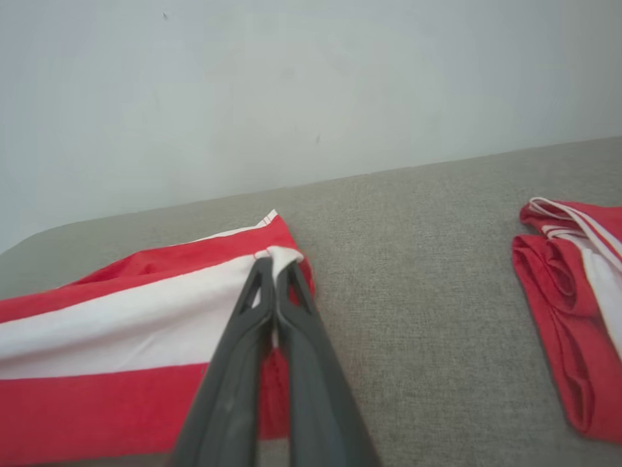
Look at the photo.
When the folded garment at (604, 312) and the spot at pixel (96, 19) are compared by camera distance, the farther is the spot at pixel (96, 19).
